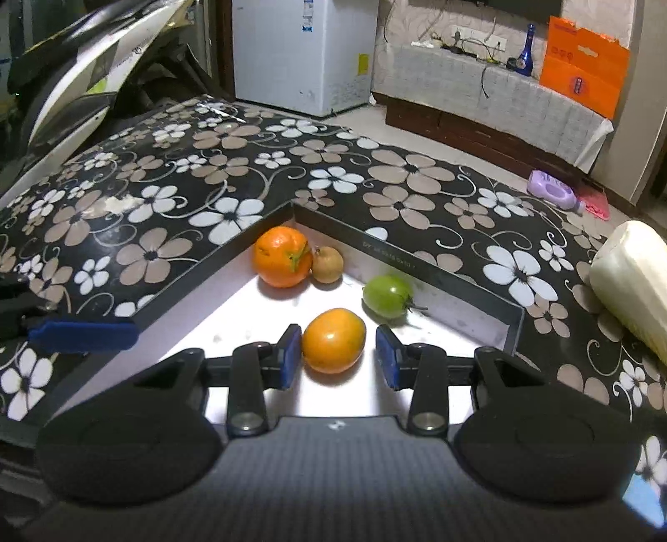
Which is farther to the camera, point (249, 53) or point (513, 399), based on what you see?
point (249, 53)

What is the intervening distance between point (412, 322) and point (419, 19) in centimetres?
208.1

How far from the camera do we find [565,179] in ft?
3.980

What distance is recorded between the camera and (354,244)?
20.5 centimetres

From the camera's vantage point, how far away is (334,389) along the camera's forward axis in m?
0.160

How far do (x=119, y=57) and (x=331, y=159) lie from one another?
93.1cm

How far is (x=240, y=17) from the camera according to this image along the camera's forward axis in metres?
1.501

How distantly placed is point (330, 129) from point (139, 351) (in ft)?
1.266

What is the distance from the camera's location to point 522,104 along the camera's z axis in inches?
45.56

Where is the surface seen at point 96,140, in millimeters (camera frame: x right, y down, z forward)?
(-812, -390, 746)

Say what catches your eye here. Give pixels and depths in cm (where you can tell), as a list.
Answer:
- pale elongated melon [634, 284]
- orange-yellow tomato [334, 340]: 13.5 cm
- small brown fruit [328, 265]: 20.6 cm
- green tomato [388, 297]: 18.3 cm

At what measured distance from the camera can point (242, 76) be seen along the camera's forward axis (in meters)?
1.804

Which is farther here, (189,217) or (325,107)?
(325,107)

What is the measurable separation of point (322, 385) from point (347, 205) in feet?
0.590

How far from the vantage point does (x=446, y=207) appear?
0.302 metres

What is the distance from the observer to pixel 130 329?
5.01 inches

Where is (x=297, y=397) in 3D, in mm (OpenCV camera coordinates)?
(-22, 77, 155)

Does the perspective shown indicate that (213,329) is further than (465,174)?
No
